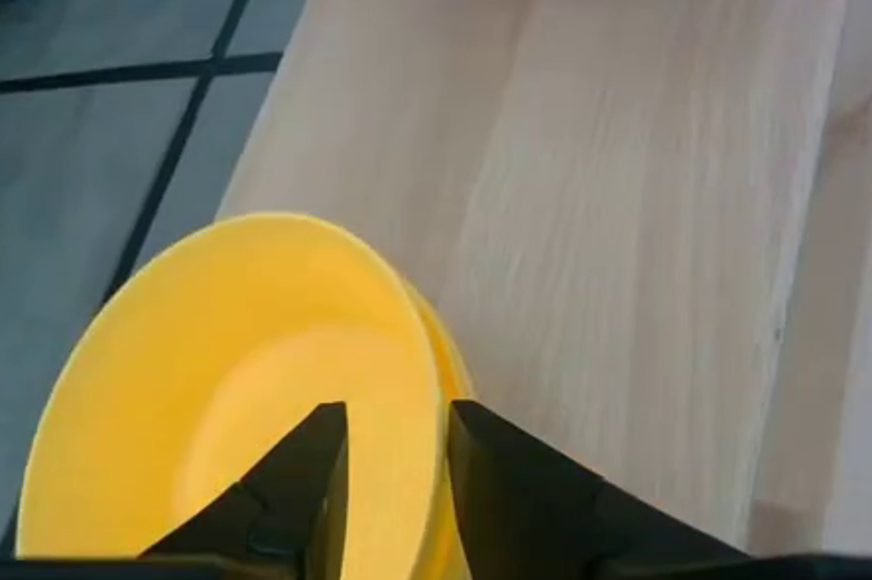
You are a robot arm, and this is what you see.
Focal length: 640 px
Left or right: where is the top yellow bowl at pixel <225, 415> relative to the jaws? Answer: The answer is left.
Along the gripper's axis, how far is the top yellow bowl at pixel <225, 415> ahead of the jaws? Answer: About 0.066 m, forward only.
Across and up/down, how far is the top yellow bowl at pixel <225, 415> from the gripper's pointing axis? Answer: Move the gripper 0.045 m to the left and 0.032 m down.
